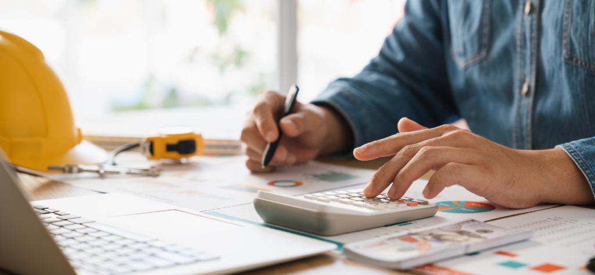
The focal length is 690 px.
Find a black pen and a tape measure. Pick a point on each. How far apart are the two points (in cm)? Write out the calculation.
Black pen: at (285, 113), depth ≈ 83.2 cm
Tape measure: at (172, 144), depth ≈ 89.9 cm
Difference across the image ≈ 15.3 cm
Depth difference = 89.9 - 83.2 = 6.7 cm
Straight-line distance = √(difference across the image² + depth difference²) = √(15.3² + 6.7²) = 16.7 cm
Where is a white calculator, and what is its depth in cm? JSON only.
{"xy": [340, 210], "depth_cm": 53.6}
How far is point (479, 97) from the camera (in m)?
0.981
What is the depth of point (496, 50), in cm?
93.4
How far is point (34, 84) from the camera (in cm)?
80.1
